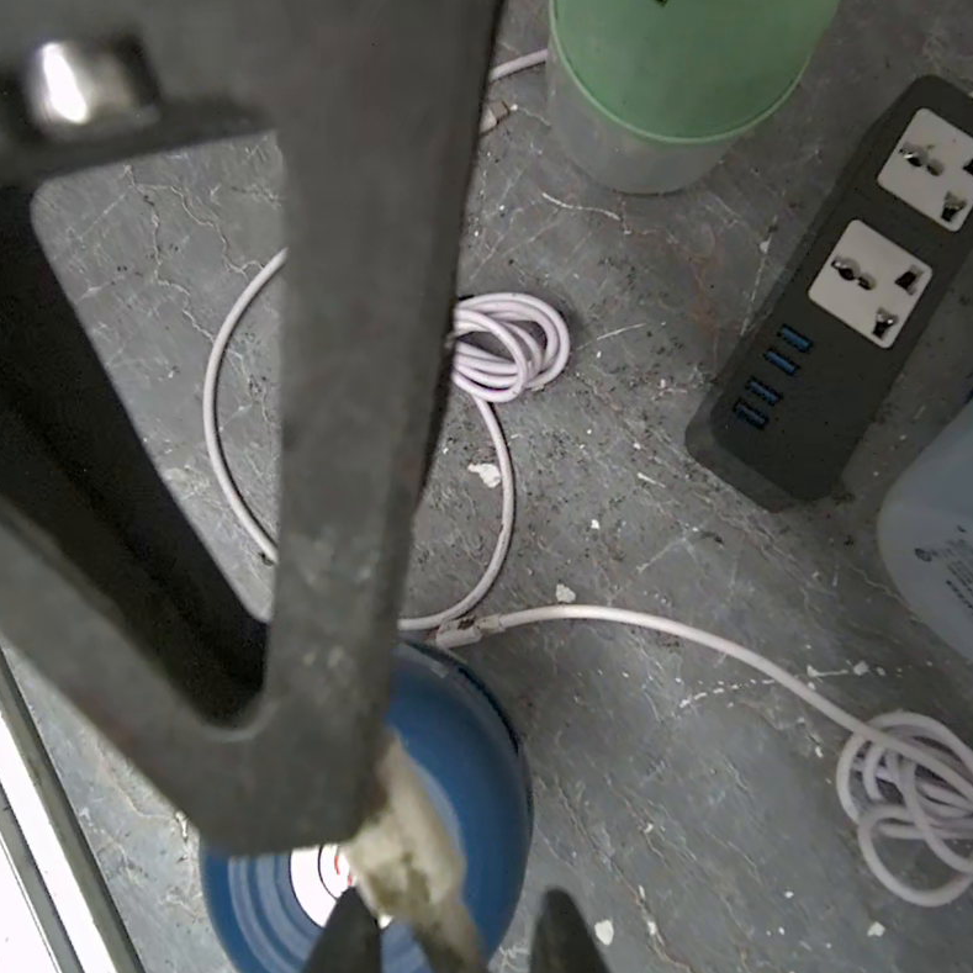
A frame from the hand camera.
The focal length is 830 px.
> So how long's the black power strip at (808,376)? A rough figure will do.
Along its longest axis, the black power strip at (808,376) measures 16 cm.
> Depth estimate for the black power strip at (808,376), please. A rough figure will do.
In this image, the depth of the black power strip at (808,376) is roughly 30 cm.
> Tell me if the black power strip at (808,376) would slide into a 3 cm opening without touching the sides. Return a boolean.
false
